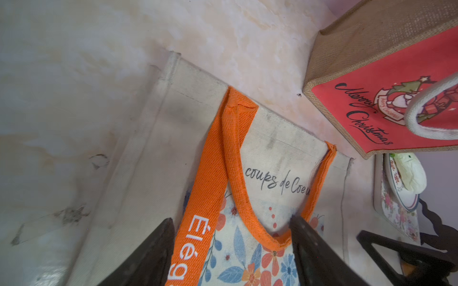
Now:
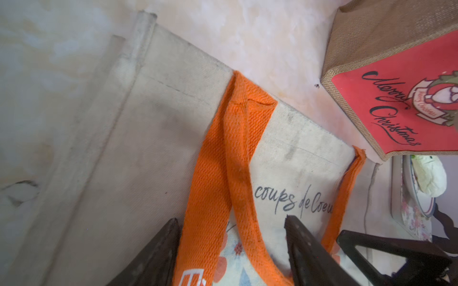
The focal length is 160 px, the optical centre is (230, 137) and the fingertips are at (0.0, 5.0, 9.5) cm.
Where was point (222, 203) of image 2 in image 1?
[222, 176]
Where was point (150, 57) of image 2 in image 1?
[176, 78]
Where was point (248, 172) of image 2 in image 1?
[238, 154]
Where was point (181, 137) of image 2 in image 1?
[194, 128]
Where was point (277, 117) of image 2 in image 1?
[259, 117]
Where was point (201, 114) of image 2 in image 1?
[207, 114]
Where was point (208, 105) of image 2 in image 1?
[211, 108]
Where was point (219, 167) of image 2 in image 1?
[219, 151]
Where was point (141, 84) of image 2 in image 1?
[170, 95]
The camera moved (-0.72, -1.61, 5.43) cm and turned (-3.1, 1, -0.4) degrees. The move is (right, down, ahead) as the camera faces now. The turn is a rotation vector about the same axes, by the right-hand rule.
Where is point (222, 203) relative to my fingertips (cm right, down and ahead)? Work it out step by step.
In image 1: (222, 176)
Lens distortion: small
With the camera's turn undone = (222, 176) rotated by (3.1, -1, 0.4) degrees = (219, 167)
Shift in y = 167 - 203 = -36 px
Pixels from centre = 167 - 137 = 30 px
Depth = (focal length × move down - pixels from centre × move ahead) / shift = (160 × (-1.61) - 30 × 5.43) / (-36) = (-257.6 - 162.9) / (-36) = -420.5 / (-36) = 11.7 cm
Right of the camera ≈ -0.6 cm
Down from the camera ≈ 4.6 cm
From the fingertips = (right, down, depth) - fingertips = (-0.6, 4.6, 11.7) - (0.0, 5.0, 9.5) = (-0.6, -0.4, 2.2) cm
Is that point where the fingertips would close? no
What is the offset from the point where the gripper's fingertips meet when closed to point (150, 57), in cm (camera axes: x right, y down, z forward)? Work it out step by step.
In image 1: (176, 78)
Lens distortion: small
With the camera's turn undone = (176, 78) rotated by (3.1, -1, 0.4) degrees = (172, 67)
Shift in x = 172 - 150 = 22 px
Pixels from centre = 172 - 230 = -58 px
Depth = (focal length × move right - pixels from centre × move ahead) / shift = (160 × (-0.72) - (-58) × 5.43) / 22 = (-115.2 - (-314.94)) / 22 = 199.74 / 22 = 9.1 cm
Right of the camera ≈ -4.6 cm
Down from the camera ≈ -4.2 cm
From the fingertips = (right, down, depth) - fingertips = (-4.6, -4.2, 9.1) - (0.0, 5.0, 9.5) = (-4.6, -9.2, -0.4) cm
Is that point where the fingertips would close? no
